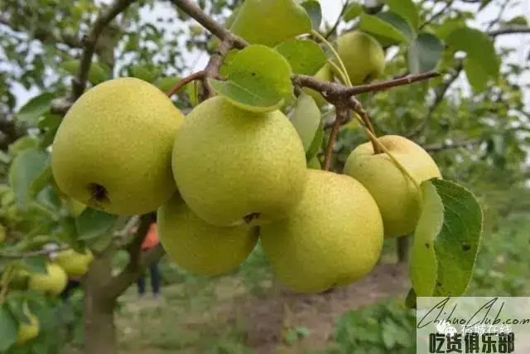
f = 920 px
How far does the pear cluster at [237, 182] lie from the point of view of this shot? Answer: 0.536 meters.
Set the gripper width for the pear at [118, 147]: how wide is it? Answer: 0.081 meters.
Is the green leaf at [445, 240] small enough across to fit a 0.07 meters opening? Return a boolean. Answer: True
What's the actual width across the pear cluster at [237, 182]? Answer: 0.227 meters.
